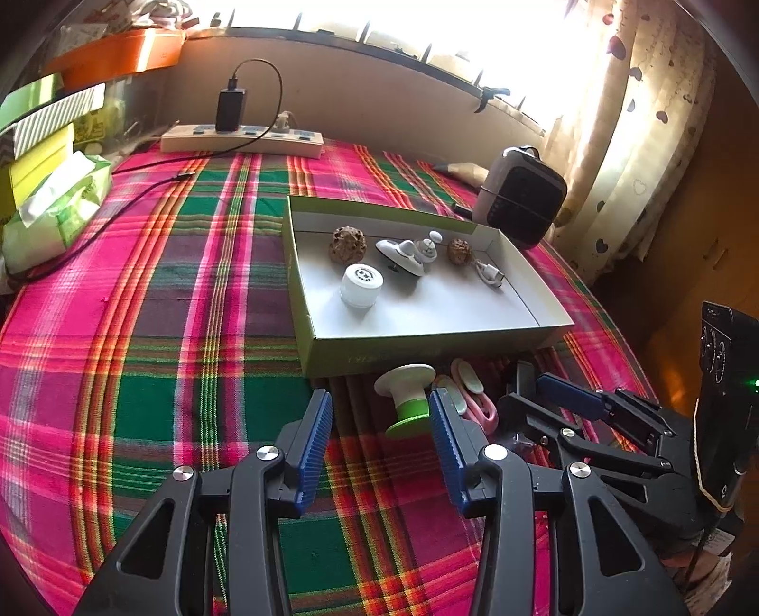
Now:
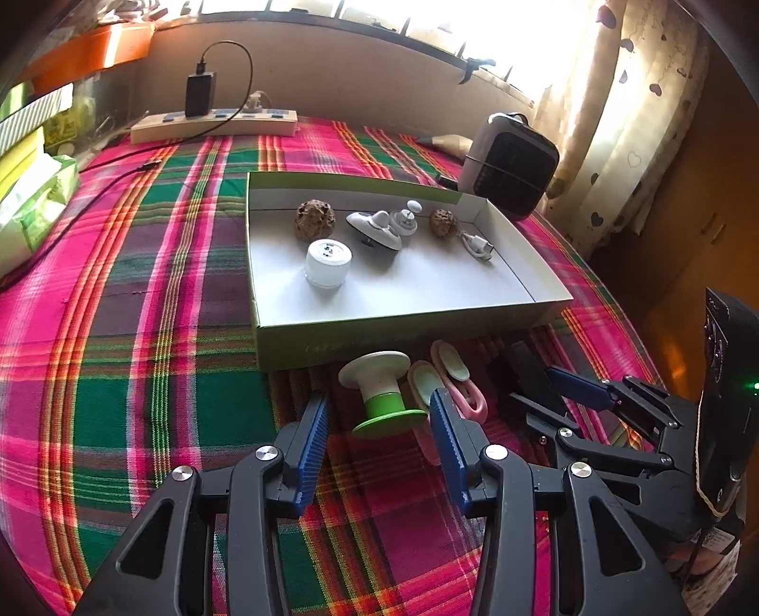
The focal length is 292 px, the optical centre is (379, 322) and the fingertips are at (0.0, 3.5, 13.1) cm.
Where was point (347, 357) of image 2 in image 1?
[382, 368]
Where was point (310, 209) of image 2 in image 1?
[345, 235]
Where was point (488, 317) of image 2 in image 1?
[498, 339]
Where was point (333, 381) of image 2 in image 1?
[367, 389]
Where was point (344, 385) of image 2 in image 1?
[378, 393]
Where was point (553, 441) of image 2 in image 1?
[555, 442]
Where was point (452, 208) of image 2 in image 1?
[468, 238]
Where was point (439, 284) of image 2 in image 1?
[456, 308]
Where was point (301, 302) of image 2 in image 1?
[339, 318]
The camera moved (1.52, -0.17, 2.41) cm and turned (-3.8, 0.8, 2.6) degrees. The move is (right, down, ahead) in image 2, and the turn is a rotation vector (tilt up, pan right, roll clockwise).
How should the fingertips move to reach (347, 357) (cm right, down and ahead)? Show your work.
Same point in image 1: (382, 368)
Lens distortion: small
Corrected for the turn = (382, 368) rotated by (3.8, -0.8, -2.6) degrees = (380, 348)
Disparity in x = 380 - 347 = 33 px
Pixels from centre = 380 - 379 = 1 px
Depth = (focal length × move right - pixels from centre × move ahead) / disparity = (292 × 1.52 - 1 × 2.41) / 33 = (443.84 - 2.41) / 33 = 441.43 / 33 = 13.4 cm
Right of the camera = (x - centre x) × depth / focal length = (347 - 379) × 13.4 / 292 = -1.5 cm
Down from the camera = (y - centre y) × depth / focal length = (357 - 322) × 13.4 / 292 = 1.6 cm
Offset = (right, down, depth) - fingertips = (-1.5, 1.6, 13.4) - (0.0, 3.5, 13.1) = (-1.5, -1.9, 0.3) cm
Between the fingers? maybe
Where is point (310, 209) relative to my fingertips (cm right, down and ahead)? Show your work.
Same point in image 1: (345, 235)
Lens distortion: too large to triangulate
Depth ≈ 17.9 cm
Right of the camera ≈ -4.6 cm
Down from the camera ≈ -7.5 cm
Offset = (right, down, depth) - fingertips = (-4.6, -7.5, 17.9) - (0.0, 3.5, 13.1) = (-4.6, -11.0, 4.8) cm
Between the fingers? no
